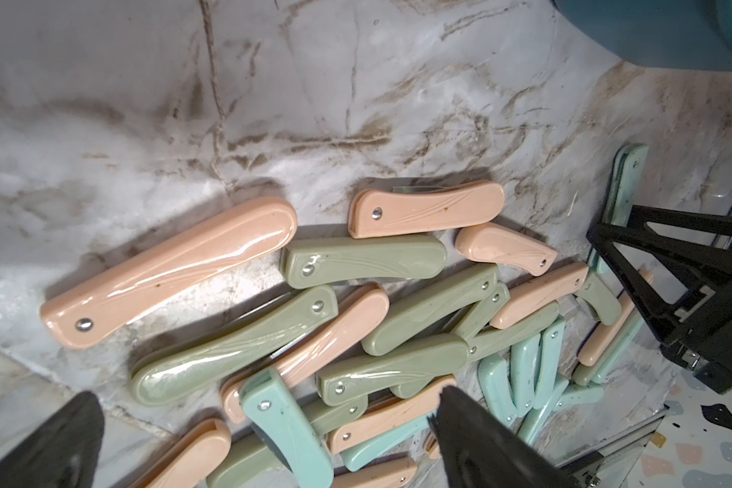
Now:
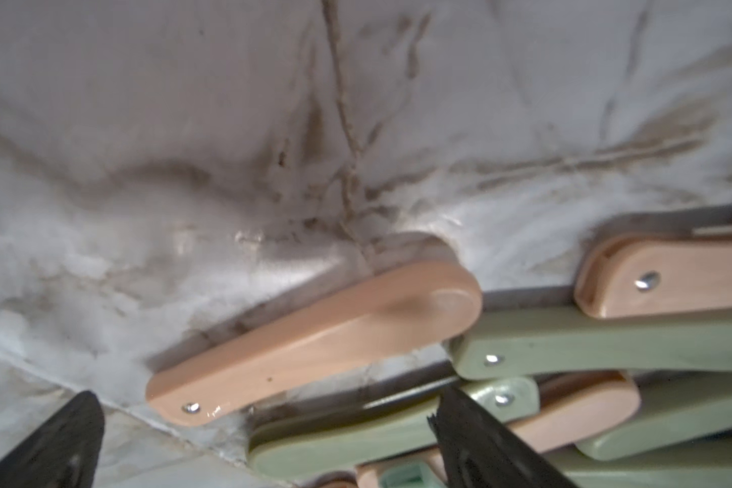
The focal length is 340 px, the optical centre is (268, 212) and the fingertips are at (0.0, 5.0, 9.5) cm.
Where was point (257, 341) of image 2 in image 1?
[149, 256]
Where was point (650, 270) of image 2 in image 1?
[377, 206]
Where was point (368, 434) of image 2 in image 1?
[231, 342]
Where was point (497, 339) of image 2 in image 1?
[308, 252]
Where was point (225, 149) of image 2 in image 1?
[137, 99]
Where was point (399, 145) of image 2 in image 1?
[247, 115]
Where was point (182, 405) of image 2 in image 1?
[75, 322]
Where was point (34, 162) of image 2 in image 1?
out of view
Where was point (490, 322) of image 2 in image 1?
[304, 242]
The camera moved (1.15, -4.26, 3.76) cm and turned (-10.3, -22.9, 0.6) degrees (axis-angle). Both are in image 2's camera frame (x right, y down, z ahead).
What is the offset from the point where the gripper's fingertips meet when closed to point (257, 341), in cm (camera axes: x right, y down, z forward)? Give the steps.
In image 1: (149, 256)
Lens distortion: small
With the camera's turn undone = (149, 256) rotated by (10.3, 22.9, -0.6) degrees = (290, 194)
Shift in y = 194 - 341 = -147 px
Pixels from centre = 194 - 212 = -18 px
Depth = (focal length * move down - pixels from centre * move ahead) / shift = (340 * (-4.26) - (-18) * 3.76) / (-147) = (-1448.4 - (-67.68)) / (-147) = -1380.72 / (-147) = 9.4 cm
Right of the camera ≈ -0.3 cm
Down from the camera ≈ 3.3 cm
From the fingertips = (right, down, depth) - fingertips = (-0.3, 3.3, 9.4) - (0.0, 5.0, 9.5) = (-0.3, -1.7, -0.1) cm
Is that point where the fingertips would close? maybe
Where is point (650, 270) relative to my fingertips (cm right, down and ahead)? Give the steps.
In image 1: (377, 206)
Lens distortion: small
With the camera's turn undone = (377, 206) rotated by (10.3, 22.9, -0.6) degrees = (565, 131)
Shift in y = 131 - 270 = -139 px
Pixels from centre = 131 - 212 = -81 px
Depth = (focal length * move down - pixels from centre * move ahead) / shift = (340 * (-4.26) - (-81) * 3.76) / (-139) = (-1448.4 - (-304.56)) / (-139) = -1143.84 / (-139) = 8.2 cm
Right of the camera = (x - centre x) * depth / focal length = (650 - 268) * 8.2 / 340 = 9.2 cm
Down from the camera = (y - centre y) * depth / focal length = (270 - 212) * 8.2 / 340 = 1.4 cm
From the fingertips = (right, down, depth) - fingertips = (9.2, 1.4, 8.2) - (0.0, 5.0, 9.5) = (9.2, -3.6, -1.3) cm
Is that point where the fingertips would close? no
